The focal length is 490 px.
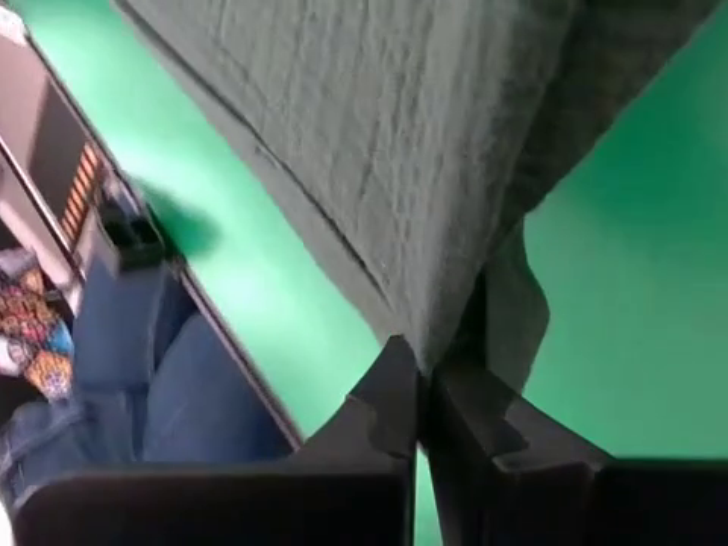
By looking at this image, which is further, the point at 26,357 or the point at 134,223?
the point at 26,357

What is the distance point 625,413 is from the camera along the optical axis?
0.250 m

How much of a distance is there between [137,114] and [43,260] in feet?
7.899

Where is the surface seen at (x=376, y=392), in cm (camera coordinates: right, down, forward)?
(0.2, 1.8, 7.6)

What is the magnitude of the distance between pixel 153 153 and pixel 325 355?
247mm

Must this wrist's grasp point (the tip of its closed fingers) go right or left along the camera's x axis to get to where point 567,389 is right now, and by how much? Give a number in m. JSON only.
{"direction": "right", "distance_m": 0.098}

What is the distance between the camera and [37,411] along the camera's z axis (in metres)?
0.741

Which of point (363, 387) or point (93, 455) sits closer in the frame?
point (363, 387)

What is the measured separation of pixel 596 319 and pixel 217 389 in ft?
1.580

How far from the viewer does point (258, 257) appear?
0.387m

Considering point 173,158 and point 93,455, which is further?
point 93,455

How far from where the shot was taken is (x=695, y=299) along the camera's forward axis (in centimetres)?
22.1

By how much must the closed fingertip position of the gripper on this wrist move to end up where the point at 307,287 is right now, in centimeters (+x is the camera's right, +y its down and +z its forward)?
(-5.4, -0.8, 25.4)

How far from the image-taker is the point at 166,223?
45.7 centimetres

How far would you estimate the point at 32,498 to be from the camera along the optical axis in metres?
0.036

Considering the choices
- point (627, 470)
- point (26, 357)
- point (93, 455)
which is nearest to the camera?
point (627, 470)

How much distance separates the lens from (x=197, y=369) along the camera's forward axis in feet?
2.068

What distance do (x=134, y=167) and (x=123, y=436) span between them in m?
0.392

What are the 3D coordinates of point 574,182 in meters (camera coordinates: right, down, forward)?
(0.105, -0.045, 0.244)

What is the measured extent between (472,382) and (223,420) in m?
0.585

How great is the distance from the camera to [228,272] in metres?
0.414

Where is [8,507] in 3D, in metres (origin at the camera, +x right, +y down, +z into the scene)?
(-0.469, 0.310, 0.659)

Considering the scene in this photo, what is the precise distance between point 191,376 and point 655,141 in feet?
1.879

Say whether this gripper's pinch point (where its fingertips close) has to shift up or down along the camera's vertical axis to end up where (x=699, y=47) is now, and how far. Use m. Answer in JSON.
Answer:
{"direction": "up", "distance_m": 0.113}

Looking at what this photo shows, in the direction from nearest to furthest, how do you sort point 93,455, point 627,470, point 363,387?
point 627,470, point 363,387, point 93,455

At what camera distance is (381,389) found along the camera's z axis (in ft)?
0.252

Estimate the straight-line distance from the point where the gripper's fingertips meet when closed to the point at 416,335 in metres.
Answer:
0.008
